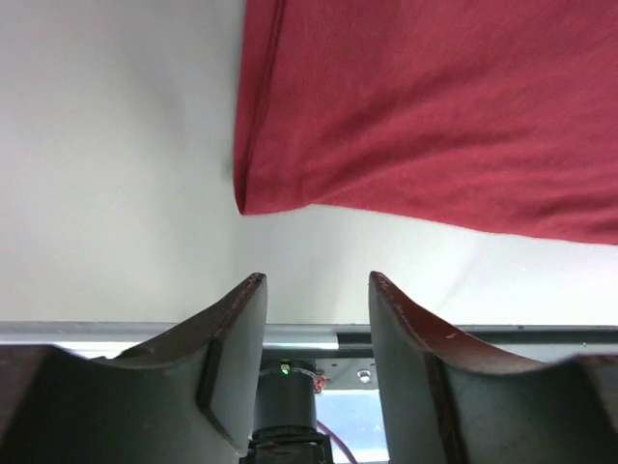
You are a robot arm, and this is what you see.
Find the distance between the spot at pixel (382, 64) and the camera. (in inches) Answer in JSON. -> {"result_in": 6.1}
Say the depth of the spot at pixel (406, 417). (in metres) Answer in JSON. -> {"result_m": 0.085}
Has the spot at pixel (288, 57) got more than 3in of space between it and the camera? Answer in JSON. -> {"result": true}
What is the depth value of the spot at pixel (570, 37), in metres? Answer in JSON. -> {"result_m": 0.152}
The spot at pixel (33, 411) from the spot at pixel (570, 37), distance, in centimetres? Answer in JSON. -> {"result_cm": 20.0}
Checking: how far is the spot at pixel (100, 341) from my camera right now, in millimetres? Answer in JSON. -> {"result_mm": 329}
